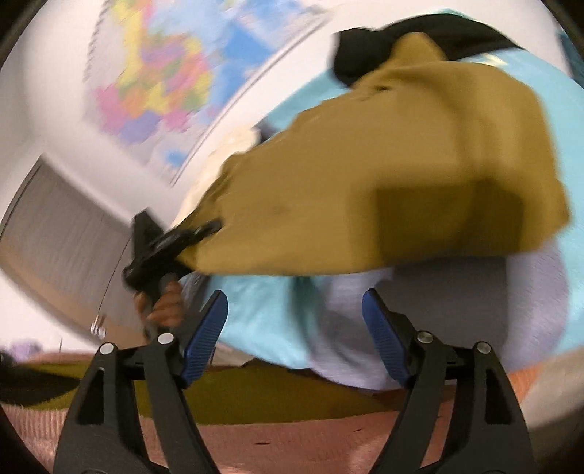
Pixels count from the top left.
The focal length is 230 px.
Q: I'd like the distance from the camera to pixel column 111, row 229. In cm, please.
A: around 124.0 centimeters
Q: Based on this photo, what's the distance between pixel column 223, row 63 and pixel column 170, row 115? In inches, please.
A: around 11.2 inches
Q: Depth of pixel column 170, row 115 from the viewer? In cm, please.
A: around 58.1 centimeters
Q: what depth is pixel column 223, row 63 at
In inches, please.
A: around 16.6 inches
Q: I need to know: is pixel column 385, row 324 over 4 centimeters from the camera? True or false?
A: true
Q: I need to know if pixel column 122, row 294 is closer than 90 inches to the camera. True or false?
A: true
